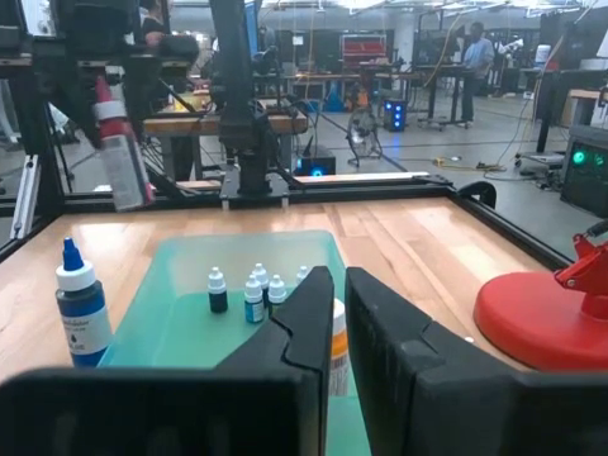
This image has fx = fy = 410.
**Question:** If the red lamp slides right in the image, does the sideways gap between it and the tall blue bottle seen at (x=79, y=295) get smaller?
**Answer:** no

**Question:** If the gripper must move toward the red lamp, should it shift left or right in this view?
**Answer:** right

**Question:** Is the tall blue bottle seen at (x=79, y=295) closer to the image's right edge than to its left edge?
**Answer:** no

